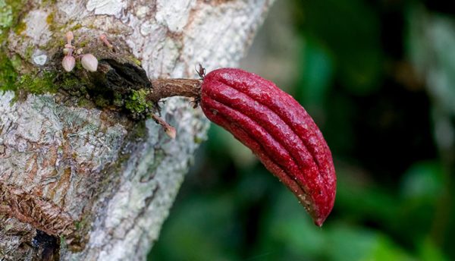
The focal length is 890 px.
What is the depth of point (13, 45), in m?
0.44
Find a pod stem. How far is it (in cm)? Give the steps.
Location: (174, 89)
Edges: (150, 92), (200, 86)
Span in pixels = sqrt((200 - 150)**2 + (92 - 86)**2) = 50 px
True span ~ 2.5 cm
Distance from the camera = focal length * true span / span in pixels = 890 * 2.5 / 50 = 44.5 cm
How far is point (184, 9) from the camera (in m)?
0.47
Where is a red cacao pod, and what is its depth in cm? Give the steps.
Location: (274, 133)
Edges: (214, 71), (334, 202)
Span in pixels = sqrt((334 - 214)**2 + (202 - 71)**2) = 178 px
True span ~ 8.8 cm
Distance from the camera = focal length * true span / span in pixels = 890 * 8.8 / 178 = 44.0 cm
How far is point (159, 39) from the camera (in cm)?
46.3
